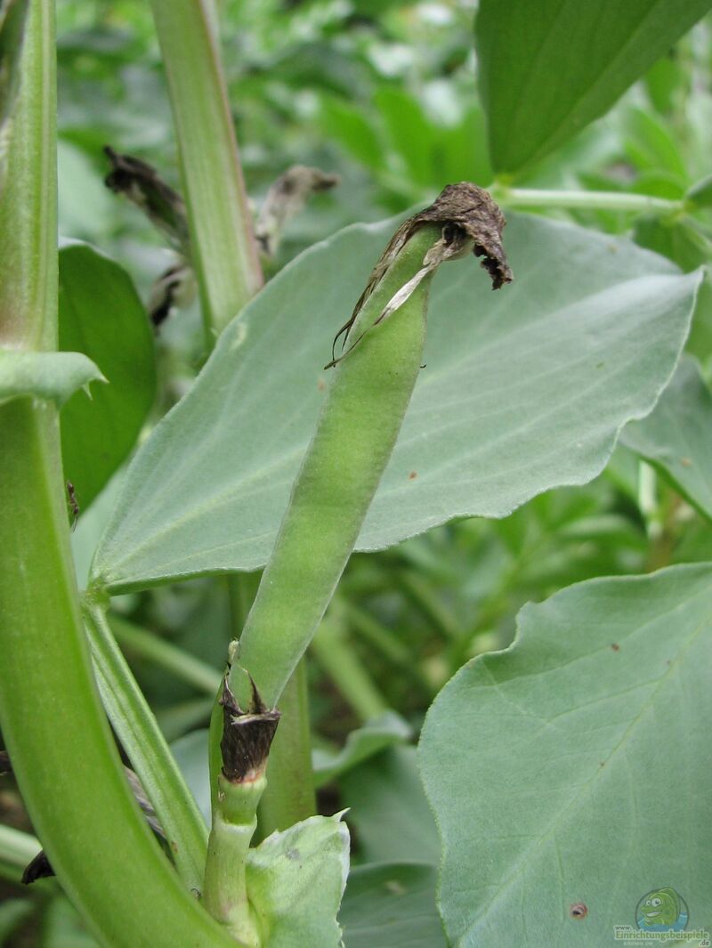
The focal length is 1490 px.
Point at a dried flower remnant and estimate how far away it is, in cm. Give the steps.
Location: (454, 242)
Edge pixels: (325, 367), (496, 204)
Size in the image = √((496 − 325)² + (367 − 204)²) = 236 px
Physical size ≈ 2.9 cm
Distance = focal length × physical size ÷ size in the image = 1490 × 2.9 ÷ 236 = 18.3 cm
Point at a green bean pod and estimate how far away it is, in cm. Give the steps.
Location: (359, 429)
Edge pixels: (245, 702), (465, 183)
Size in the image = √((465 − 245)² + (702 − 183)²) = 564 px
Physical size ≈ 6.7 cm
Distance = focal length × physical size ÷ size in the image = 1490 × 6.7 ÷ 564 = 17.7 cm
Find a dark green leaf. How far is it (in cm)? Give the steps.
Location: (116, 354)
Edge pixels: (93, 498), (101, 254)
Size in the image = √((101 − 93)² + (498 − 254)²) = 244 px
Physical size ≈ 4.1 cm
Distance = focal length × physical size ÷ size in the image = 1490 × 4.1 ÷ 244 = 25.0 cm
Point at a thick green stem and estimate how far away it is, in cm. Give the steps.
Location: (147, 749)
Edge pixels: (87, 605), (201, 887)
Size in the image = √((201 − 87)² + (887 − 605)²) = 304 px
Physical size ≈ 3.9 cm
Distance = focal length × physical size ÷ size in the image = 1490 × 3.9 ÷ 304 = 19.1 cm
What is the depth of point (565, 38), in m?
0.242
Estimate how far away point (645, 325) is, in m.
0.228
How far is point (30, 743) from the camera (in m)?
0.171
